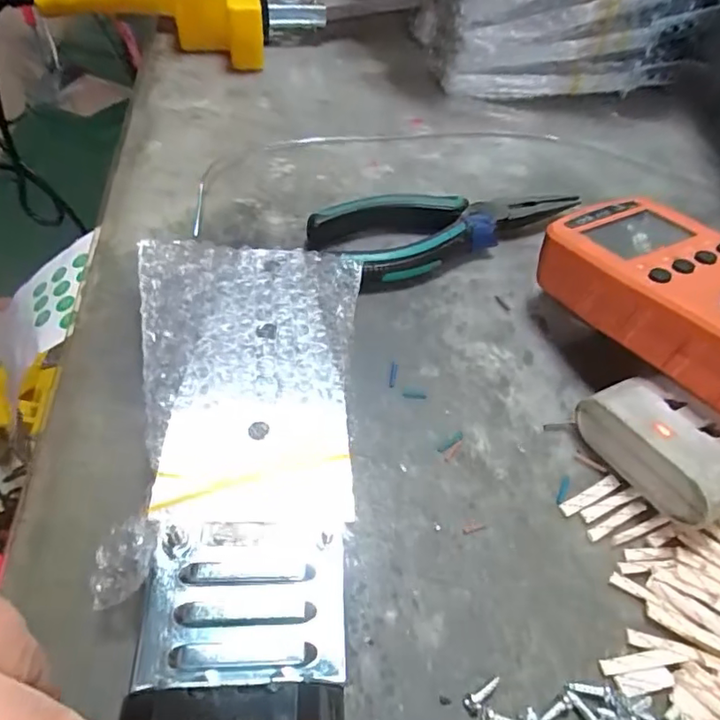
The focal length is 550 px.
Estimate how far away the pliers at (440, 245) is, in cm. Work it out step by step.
Edge pixels: (305, 245), (580, 203)
Physical size parallel to the image plane ≈ 15.5 cm
Apparent size = √((580 - 305)² + (245 - 203)²) = 278 px
Distance = focal length × physical size / apparent size = 550 × 15.5 / 278 = 30.7 cm
